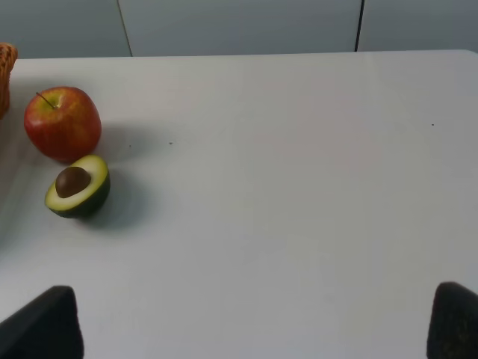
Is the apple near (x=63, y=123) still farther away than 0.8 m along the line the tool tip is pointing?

no

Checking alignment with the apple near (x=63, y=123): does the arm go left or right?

left

